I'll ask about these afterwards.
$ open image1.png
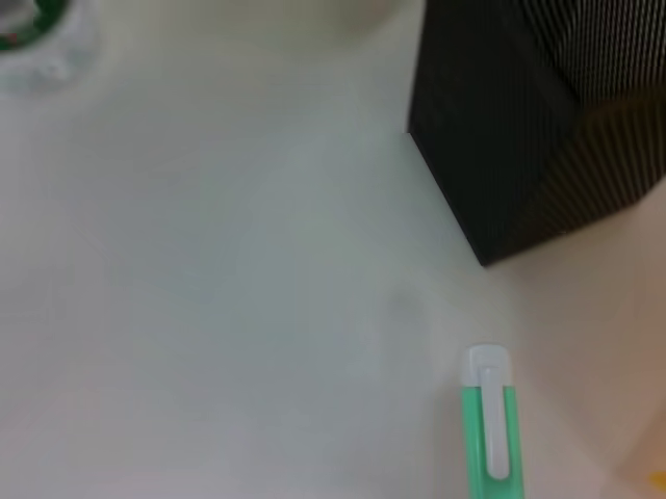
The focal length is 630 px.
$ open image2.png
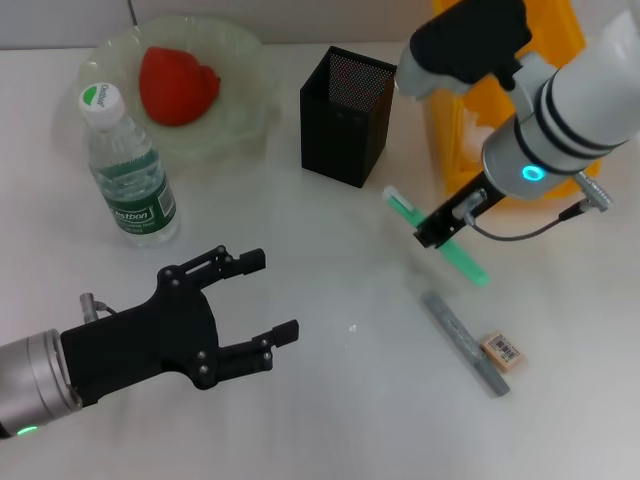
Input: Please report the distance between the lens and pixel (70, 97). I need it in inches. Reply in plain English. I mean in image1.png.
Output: Estimated at 10.9 inches.
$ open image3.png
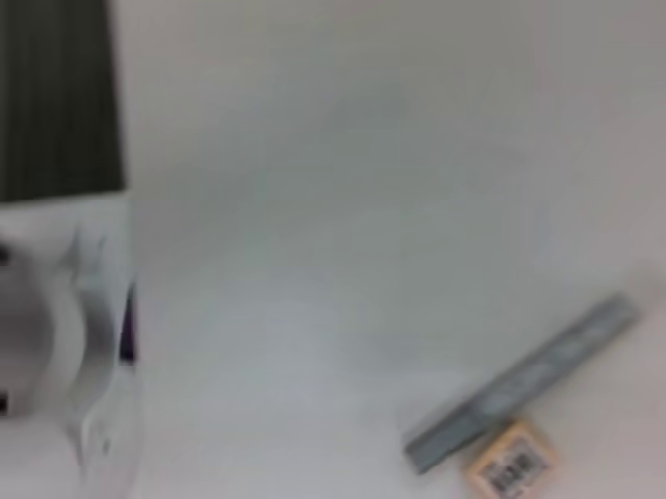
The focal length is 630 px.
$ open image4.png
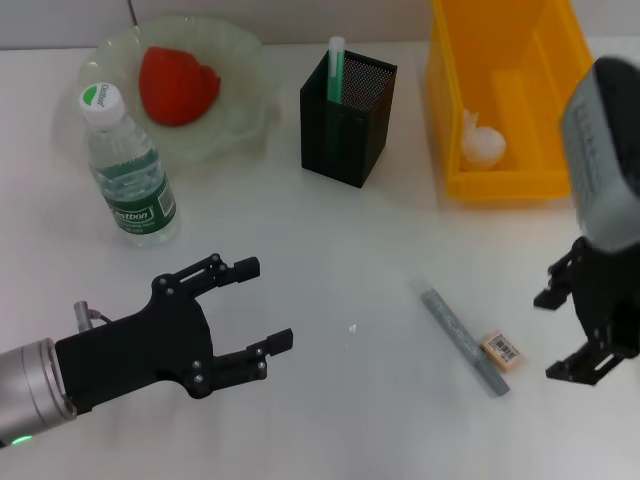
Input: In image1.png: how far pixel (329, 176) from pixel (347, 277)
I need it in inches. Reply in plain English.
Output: My estimate is 1.8 inches.
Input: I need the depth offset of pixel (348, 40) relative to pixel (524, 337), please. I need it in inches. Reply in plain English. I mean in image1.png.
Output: About 1.8 inches further away.
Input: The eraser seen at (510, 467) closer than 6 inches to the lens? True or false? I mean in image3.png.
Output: False.
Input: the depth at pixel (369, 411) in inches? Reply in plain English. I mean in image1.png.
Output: Its depth is about 9.1 inches.
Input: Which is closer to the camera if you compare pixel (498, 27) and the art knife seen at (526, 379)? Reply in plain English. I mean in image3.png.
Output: Closer: the art knife seen at (526, 379)
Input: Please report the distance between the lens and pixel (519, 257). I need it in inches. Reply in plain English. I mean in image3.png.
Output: The depth is 10.7 inches.
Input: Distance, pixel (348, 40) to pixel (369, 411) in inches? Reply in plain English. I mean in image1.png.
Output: About 6.5 inches.
